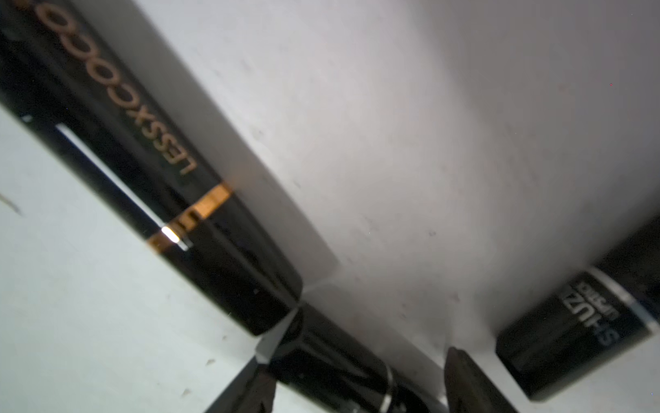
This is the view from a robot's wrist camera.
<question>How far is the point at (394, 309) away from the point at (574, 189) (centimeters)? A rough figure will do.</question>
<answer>6 centimeters</answer>
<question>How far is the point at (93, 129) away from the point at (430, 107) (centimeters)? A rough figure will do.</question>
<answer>7 centimeters</answer>
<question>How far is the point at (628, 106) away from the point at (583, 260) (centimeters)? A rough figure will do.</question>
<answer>4 centimeters</answer>
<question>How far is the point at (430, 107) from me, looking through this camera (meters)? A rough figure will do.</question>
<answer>0.06 meters</answer>
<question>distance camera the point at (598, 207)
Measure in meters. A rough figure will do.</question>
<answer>0.07 meters</answer>
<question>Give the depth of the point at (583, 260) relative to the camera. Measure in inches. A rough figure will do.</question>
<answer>3 inches</answer>
